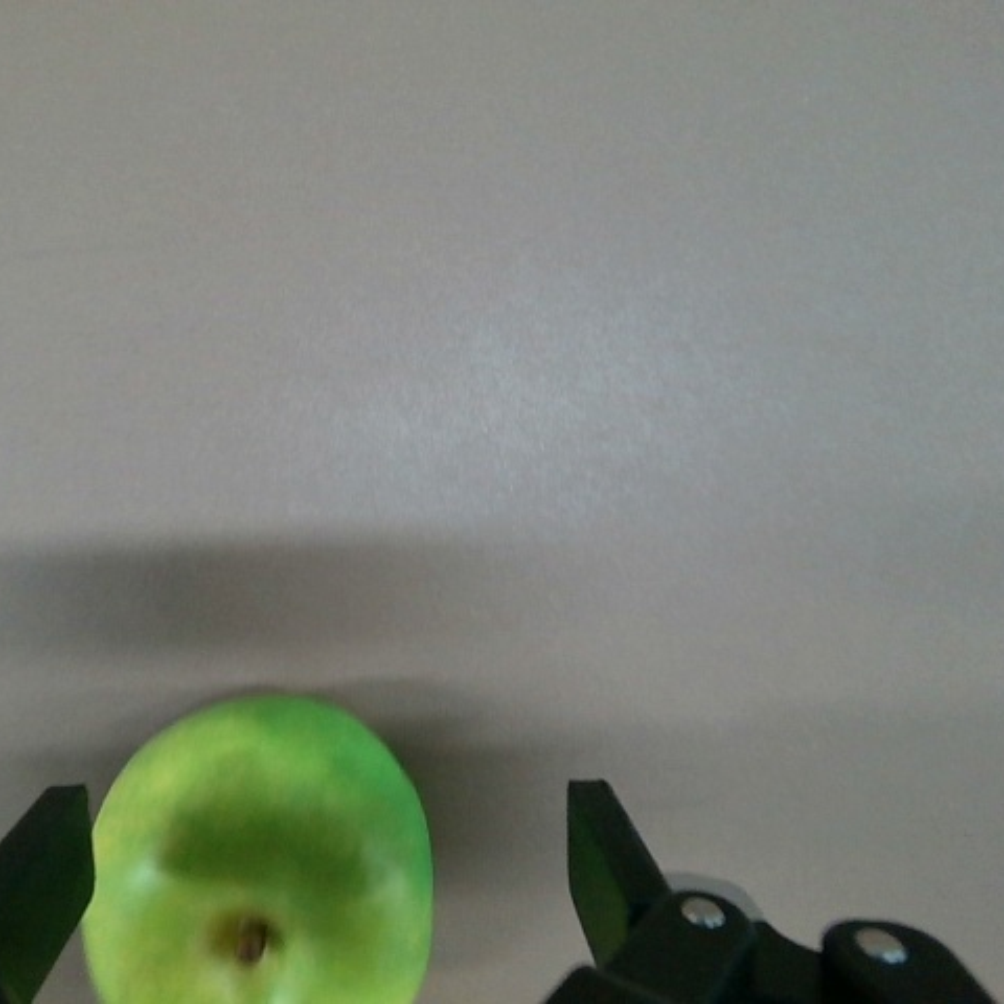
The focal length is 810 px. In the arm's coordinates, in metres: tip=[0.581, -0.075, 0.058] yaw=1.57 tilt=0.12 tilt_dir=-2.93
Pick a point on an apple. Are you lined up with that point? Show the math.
Apple: at (264, 869)
Where the gripper would land: (332, 792)
Gap right in the image ≈ -0.013 m
Gap up in the image ≈ -0.013 m
Image right, in the arm's axes = (cos(yaw), sin(yaw)) = (cos(1.57), sin(1.57)) = (0.001, 1.000)
Image up, in the arm's axes = (-sin(yaw), cos(yaw)) = (-1.000, 0.001)
Move = gap right * image right + gap up * image up = -0.013 * (0.001, 1.000) + (-0.013) * (-1.000, 0.001) = (0.013, -0.013) m
New position = tip + move = (0.581, -0.075) + (0.013, -0.013) = (0.594, -0.088) m
Length of the move = sqrt(0.013^2 + (-0.013)^2) = 0.018 m
Lined up (within 0.02 m)? 0.018 < 0.02, so yes
